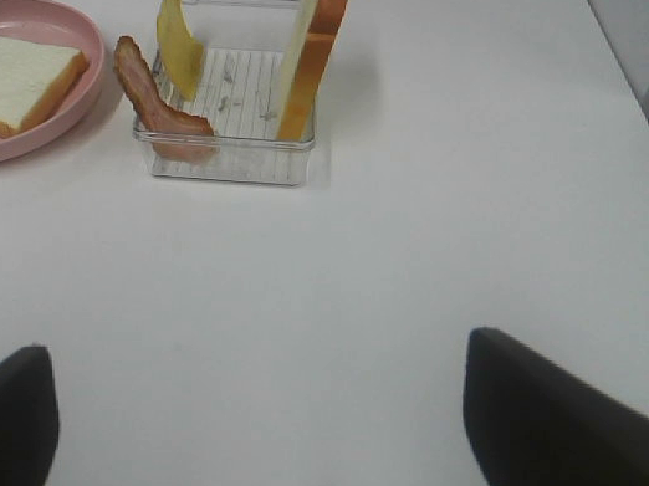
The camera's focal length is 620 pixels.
Input: How much does the wrist need to advance for the fingertips to be even with the bacon strip? I need it in cm.
Output: I'd say 35.4 cm.
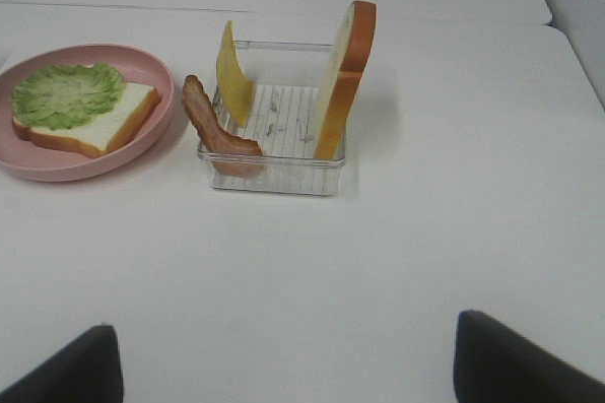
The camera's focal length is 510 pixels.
Input: How much does the wrist need to advance for the fingertips to be even with the white bread slice at [114, 128]? I need it in cm.
Output: I'd say 40.9 cm.
